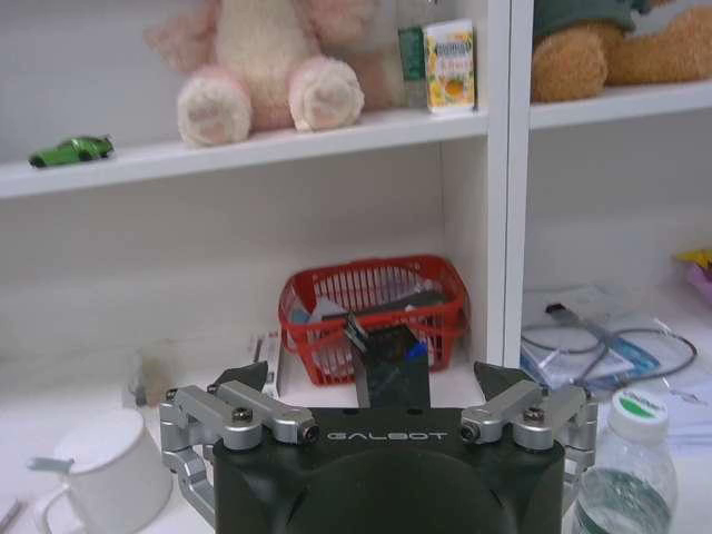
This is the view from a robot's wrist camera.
Is the surface at column 402, row 29 in front of the surface at column 85, row 504, as seen from the camera?
Answer:
No.
What depth does the camera see the surface at column 611, row 110 at? Use cm. Answer in a sentence.
Answer:
The surface at column 611, row 110 is at a depth of 40 centimeters.
Give me the range from the camera to the small black box at column 392, row 373. Use cm. Answer in a sentence.
Answer:
As far as I can tell, the small black box at column 392, row 373 is 47 centimeters from the camera.
hey which is further back, the surface at column 149, row 412 or the surface at column 128, row 447
Answer in a sentence.
Answer:
Of the pair the surface at column 149, row 412 and the surface at column 128, row 447, the one farther out is the surface at column 149, row 412.
The surface at column 413, row 33 — depth? Use cm. Answer in a sentence.
Answer:
From the viewpoint of this photo, the surface at column 413, row 33 is 46 centimeters away.
What is the direct line distance between the small black box at column 392, row 373 and the surface at column 402, row 29? Use cm. Answer in a sentence.
Answer:
The actual distance between the small black box at column 392, row 373 and the surface at column 402, row 29 is close to 38 centimeters.
Looking at this photo, what's the depth of the surface at column 620, row 112? Use cm. Answer in a sentence.
Answer:
The surface at column 620, row 112 lies at roughly 40 centimeters from the camera.
